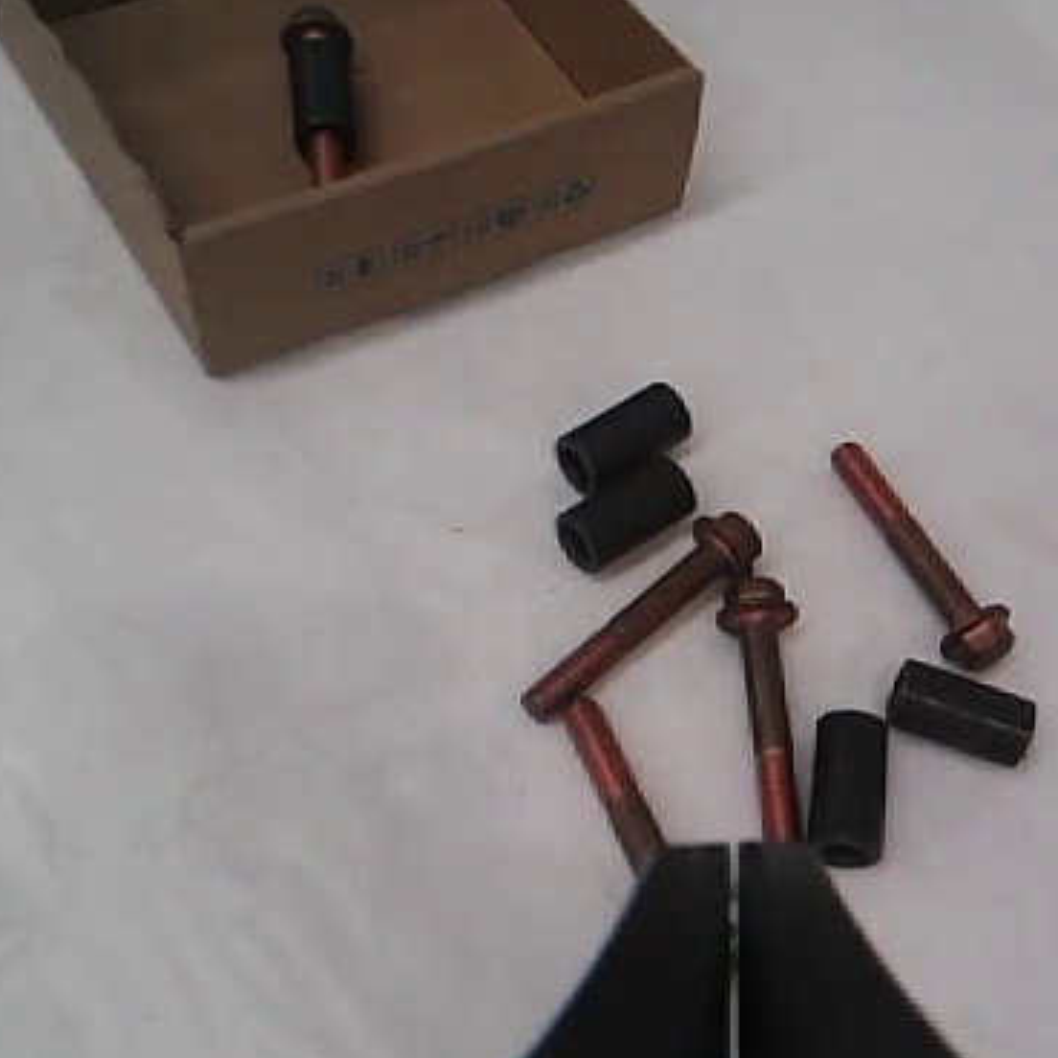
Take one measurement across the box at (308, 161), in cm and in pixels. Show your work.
Physical size ~ 16.8 cm
Opposite edges: (73, 161), (691, 161)
Size in pixels = 691 - 73 = 618 px
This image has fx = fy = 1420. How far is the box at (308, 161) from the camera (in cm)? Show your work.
Depth = focal length * physical size / size in pixels = 1420 * 16.8 / 618 = 38.6 cm
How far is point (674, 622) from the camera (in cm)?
36.2
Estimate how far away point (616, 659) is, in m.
0.343
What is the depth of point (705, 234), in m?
0.433
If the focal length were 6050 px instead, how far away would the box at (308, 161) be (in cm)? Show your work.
Depth = focal length * physical size / size in pixels = 6050 * 16.8 / 618 = 164.5 cm
